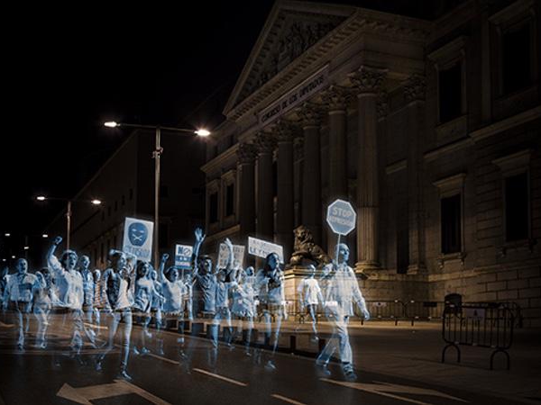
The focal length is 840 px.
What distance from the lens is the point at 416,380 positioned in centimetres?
1452

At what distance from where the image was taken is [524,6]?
32.4 metres

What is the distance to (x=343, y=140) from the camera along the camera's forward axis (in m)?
41.3

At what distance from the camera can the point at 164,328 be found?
3257cm

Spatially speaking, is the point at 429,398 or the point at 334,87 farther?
the point at 334,87

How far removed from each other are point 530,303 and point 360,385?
19.4 m

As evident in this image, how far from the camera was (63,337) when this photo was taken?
82.5ft

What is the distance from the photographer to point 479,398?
1222 cm

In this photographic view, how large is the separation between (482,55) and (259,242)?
1430cm

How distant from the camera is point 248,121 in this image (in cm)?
5389

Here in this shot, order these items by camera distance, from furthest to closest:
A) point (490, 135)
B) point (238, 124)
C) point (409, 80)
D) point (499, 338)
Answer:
1. point (238, 124)
2. point (409, 80)
3. point (490, 135)
4. point (499, 338)

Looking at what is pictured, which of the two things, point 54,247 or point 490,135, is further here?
point 490,135

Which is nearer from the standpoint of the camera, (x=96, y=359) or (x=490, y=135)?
(x=96, y=359)

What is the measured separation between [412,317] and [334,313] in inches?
849

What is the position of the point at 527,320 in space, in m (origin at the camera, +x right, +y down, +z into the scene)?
(9.50, 4.38, 30.97)

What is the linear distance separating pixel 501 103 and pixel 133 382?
24598 millimetres

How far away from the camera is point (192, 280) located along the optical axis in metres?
26.2

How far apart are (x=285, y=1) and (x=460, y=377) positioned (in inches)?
1320

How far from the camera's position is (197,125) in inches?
3145

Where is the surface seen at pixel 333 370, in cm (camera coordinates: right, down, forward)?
(120, 321, 1609)

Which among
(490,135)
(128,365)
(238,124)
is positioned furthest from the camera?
(238,124)

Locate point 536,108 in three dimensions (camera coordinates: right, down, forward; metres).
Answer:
(9.80, -3.48, 30.97)

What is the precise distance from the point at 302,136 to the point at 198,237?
96.4ft
